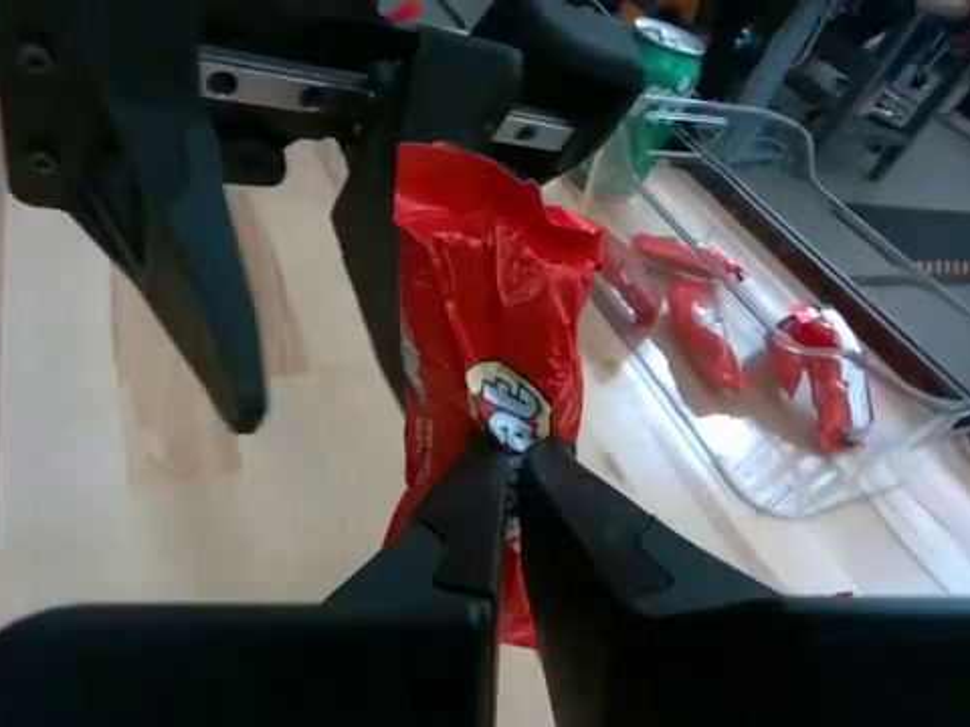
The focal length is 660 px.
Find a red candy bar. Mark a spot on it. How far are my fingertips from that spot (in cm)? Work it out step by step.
Where the fingertips would meet: at (527, 472), depth ≈ 10.9 cm
Red candy bar: at (696, 316), depth ≈ 40.8 cm
Forward = object depth - fingertip depth = 40.8 - 10.9 = 29.9 cm
Right of the fingertips ≈ 13.3 cm
Down from the fingertips ≈ -4.5 cm
Total distance = √(forward² + right² + down²) = √(29.9² + 13.3² + (-4.5)²) = 33.0 cm
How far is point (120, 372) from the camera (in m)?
0.290
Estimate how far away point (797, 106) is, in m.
3.173
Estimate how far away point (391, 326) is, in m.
0.134
